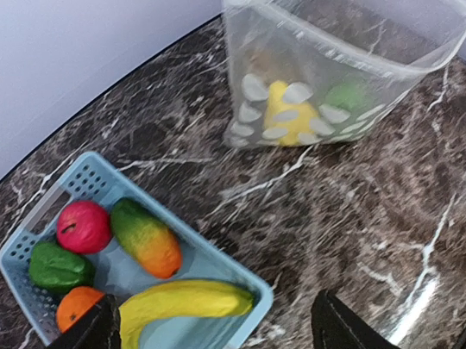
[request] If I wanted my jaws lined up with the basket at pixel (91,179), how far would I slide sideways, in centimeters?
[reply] 16.8 cm to the left
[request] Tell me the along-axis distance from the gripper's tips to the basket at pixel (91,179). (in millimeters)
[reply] Roughly 276 mm
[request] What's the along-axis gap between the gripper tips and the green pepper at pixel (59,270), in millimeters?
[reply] Roughly 166 mm
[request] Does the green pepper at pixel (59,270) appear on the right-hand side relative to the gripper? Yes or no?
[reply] No
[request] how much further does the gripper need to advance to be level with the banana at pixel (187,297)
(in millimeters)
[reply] Roughly 125 mm
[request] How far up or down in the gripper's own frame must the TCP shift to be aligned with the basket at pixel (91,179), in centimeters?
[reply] 10.4 cm down
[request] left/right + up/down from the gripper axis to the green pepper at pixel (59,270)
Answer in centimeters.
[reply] 19.1 cm to the left, 17.5 cm down
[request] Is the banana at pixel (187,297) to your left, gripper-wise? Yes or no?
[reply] Yes
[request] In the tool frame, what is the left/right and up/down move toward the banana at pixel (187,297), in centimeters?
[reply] 2.5 cm to the left, 15.4 cm down
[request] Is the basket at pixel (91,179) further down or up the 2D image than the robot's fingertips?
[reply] Up
